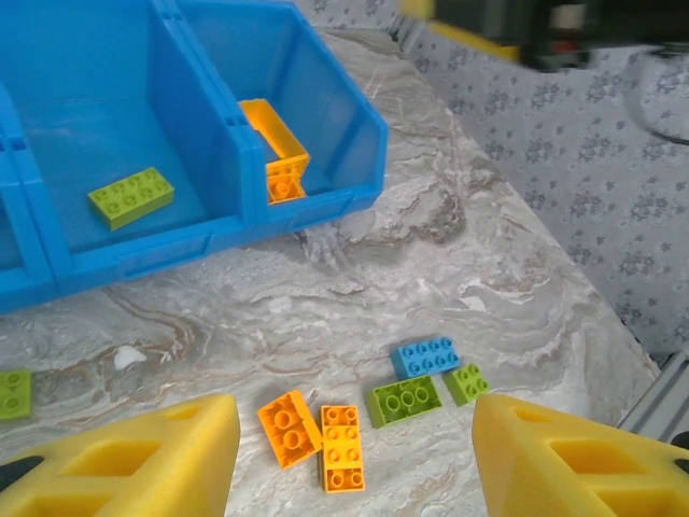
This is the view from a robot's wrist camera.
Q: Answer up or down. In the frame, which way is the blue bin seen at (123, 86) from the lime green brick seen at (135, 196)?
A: Up
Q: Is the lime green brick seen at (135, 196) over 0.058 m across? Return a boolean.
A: False
